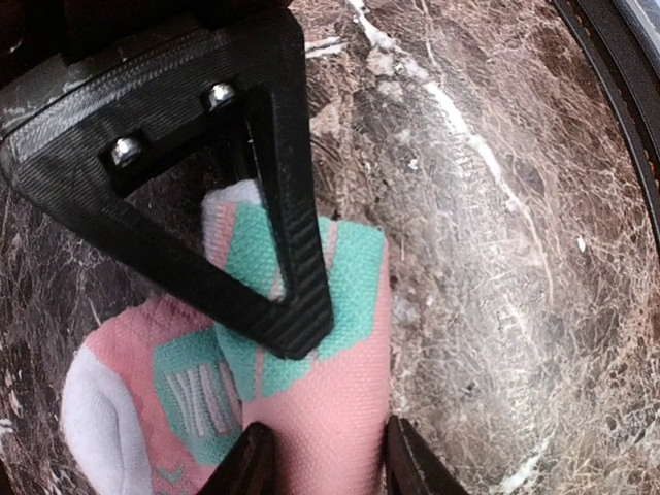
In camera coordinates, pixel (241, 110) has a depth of 7.3 centimeters.
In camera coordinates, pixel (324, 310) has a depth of 8.5 centimeters.
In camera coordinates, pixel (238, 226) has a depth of 8.4 centimeters.
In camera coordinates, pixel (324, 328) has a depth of 8.5 centimeters.
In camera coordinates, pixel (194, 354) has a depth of 10.9 centimeters.
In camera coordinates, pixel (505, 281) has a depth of 11.1 centimeters.
